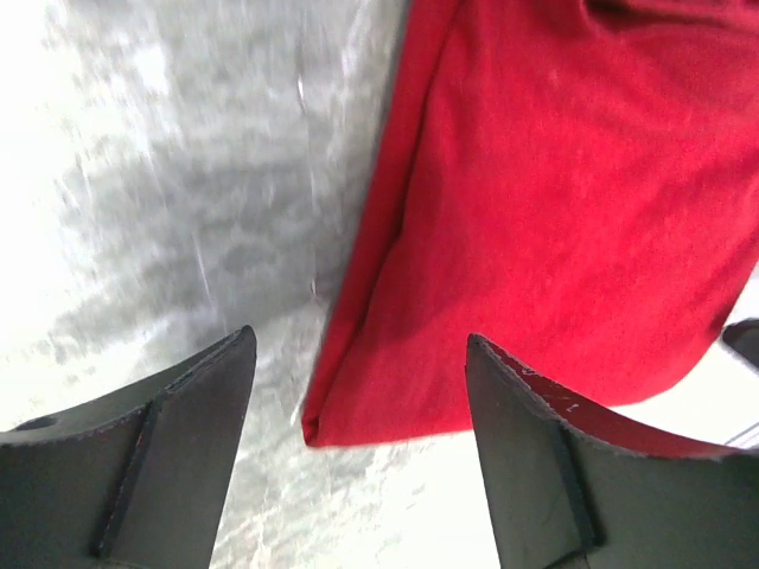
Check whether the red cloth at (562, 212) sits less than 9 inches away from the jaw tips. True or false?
True.
